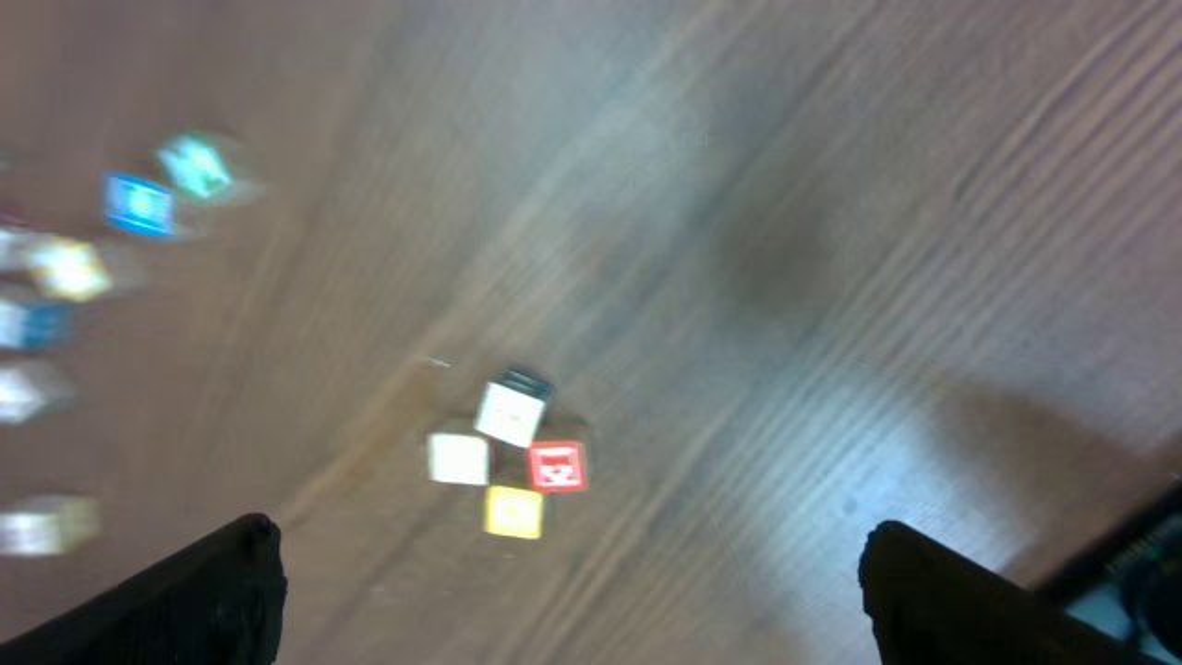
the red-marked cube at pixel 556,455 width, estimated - 0.03 m
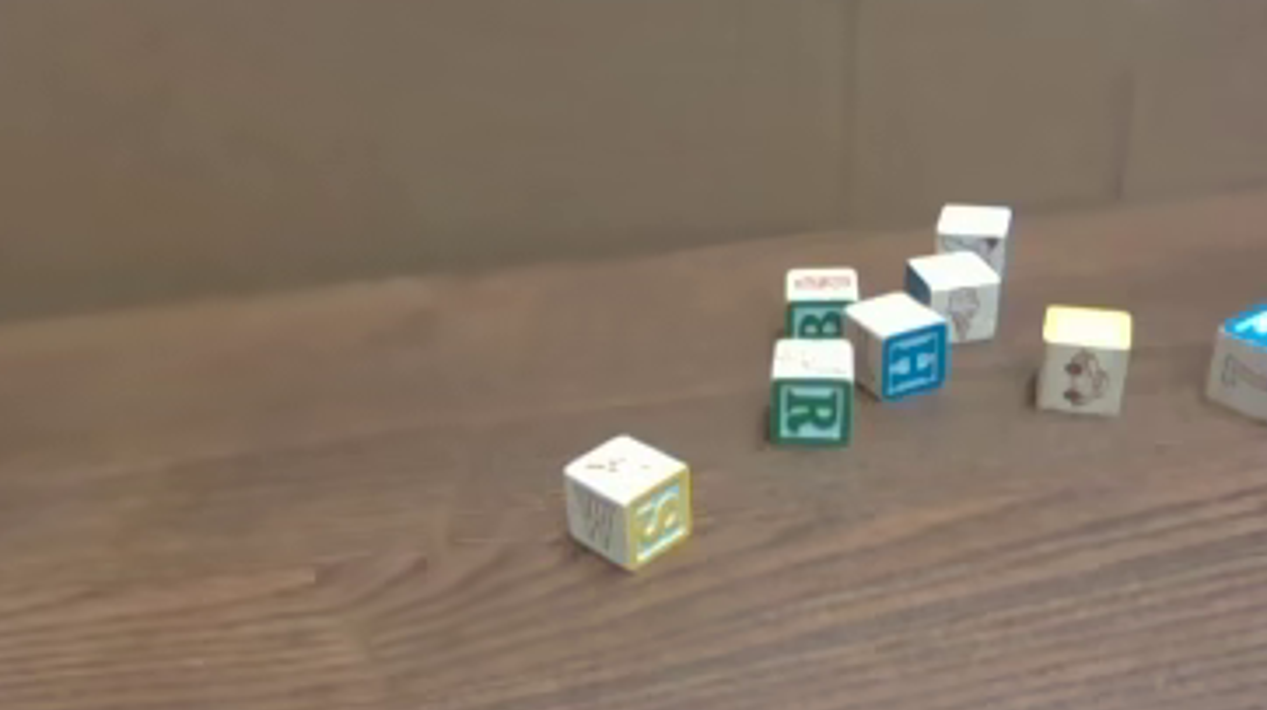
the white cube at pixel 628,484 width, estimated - 0.04 m
